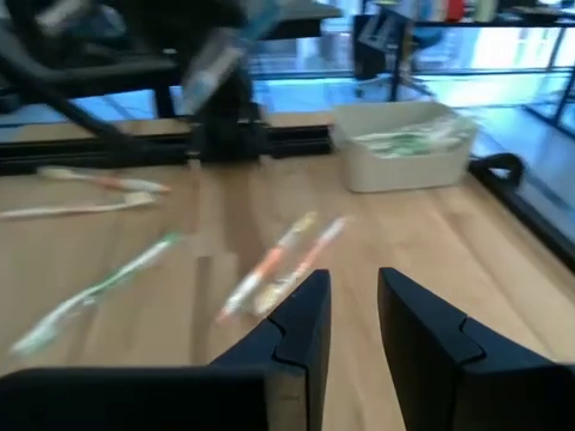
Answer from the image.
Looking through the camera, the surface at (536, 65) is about 352 centimetres away.
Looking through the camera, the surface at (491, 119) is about 293 centimetres away.
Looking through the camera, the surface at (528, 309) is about 37 centimetres away.
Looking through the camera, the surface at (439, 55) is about 348 centimetres away.
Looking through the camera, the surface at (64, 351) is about 35 centimetres away.
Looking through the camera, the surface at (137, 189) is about 55 centimetres away.
